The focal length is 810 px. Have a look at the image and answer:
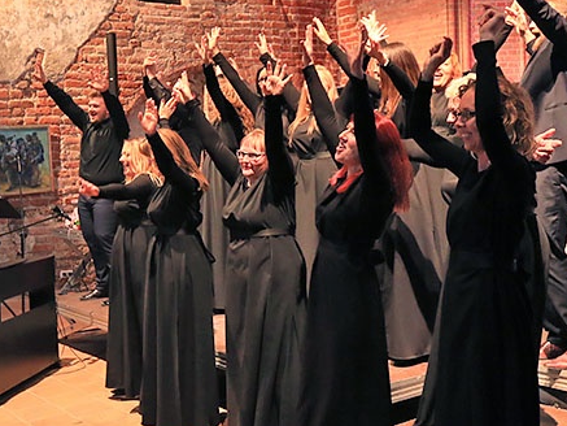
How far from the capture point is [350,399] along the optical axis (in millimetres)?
3520

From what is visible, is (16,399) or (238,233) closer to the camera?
(238,233)

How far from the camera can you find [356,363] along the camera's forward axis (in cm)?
352

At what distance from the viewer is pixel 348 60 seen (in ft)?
11.4

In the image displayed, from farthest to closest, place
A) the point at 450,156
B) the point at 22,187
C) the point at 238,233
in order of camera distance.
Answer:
the point at 22,187, the point at 238,233, the point at 450,156

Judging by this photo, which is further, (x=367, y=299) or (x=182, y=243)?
(x=182, y=243)

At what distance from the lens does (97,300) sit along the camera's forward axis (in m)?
8.81

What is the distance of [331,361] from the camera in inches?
139

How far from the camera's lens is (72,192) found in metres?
10.3

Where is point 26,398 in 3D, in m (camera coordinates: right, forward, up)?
(-1.89, 6.02, -1.36)

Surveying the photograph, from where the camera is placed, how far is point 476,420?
278 cm

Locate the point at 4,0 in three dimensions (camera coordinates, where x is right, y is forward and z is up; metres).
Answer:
(-3.34, 9.66, 2.54)

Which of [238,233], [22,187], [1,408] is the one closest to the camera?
[238,233]

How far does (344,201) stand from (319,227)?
19 centimetres

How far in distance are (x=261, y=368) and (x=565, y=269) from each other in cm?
198

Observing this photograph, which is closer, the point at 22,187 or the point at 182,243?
the point at 182,243

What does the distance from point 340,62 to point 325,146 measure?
7.45 feet

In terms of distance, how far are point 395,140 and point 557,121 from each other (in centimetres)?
167

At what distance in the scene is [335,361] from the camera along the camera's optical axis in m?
3.53

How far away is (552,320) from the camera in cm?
506

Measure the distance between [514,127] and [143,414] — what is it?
3304 millimetres

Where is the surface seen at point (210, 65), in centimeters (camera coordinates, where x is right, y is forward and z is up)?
(-52, 579, 106)

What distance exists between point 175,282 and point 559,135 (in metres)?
2.48
